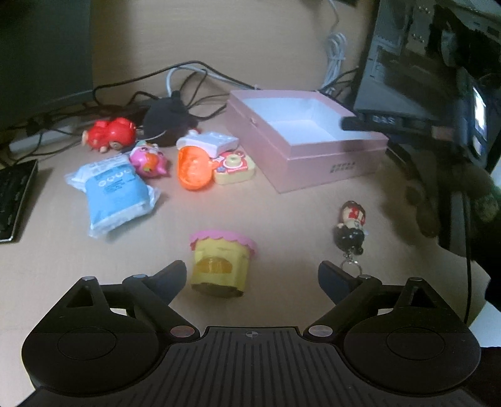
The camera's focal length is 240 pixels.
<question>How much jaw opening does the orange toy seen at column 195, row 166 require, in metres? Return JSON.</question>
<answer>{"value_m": 0.044}</answer>
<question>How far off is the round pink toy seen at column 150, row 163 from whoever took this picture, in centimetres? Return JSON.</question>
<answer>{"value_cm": 24.5}</answer>
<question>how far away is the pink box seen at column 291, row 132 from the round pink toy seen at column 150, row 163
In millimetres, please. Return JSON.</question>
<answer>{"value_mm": 252}</answer>
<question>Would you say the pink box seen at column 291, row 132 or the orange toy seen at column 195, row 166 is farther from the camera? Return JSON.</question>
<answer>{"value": "pink box"}</answer>
